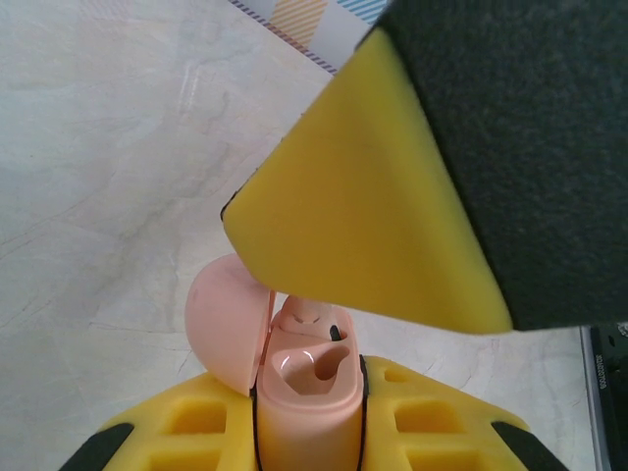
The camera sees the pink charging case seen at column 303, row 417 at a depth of 6.2 cm.
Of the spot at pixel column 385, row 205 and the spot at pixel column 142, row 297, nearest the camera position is the spot at pixel column 385, row 205.
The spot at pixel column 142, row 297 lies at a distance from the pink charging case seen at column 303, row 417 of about 18.7 cm.
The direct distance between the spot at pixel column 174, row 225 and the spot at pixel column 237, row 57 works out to 32.2 cm.
